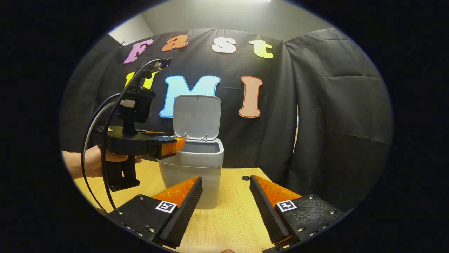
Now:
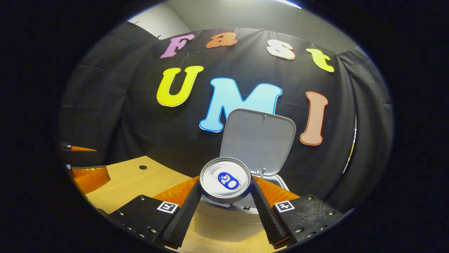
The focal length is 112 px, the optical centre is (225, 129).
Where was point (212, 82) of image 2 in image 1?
[166, 80]
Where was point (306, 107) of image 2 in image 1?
[241, 88]
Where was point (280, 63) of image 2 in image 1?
[221, 57]
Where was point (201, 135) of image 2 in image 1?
[162, 122]
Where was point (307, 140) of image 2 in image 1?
[245, 114]
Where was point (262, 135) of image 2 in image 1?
[198, 110]
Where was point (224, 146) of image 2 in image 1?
[174, 125]
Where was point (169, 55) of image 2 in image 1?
[131, 60]
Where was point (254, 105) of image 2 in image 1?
[197, 93]
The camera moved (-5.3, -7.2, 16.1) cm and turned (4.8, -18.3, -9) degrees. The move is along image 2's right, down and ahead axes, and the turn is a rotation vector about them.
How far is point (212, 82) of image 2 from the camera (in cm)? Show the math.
Match in image 1: (166, 80)
Lens distortion: too large to triangulate
Estimated depth ≈ 51.6 cm
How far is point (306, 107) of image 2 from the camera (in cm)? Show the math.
Match in image 1: (241, 88)
Lens distortion: too large to triangulate
Estimated depth ≈ 43.0 cm
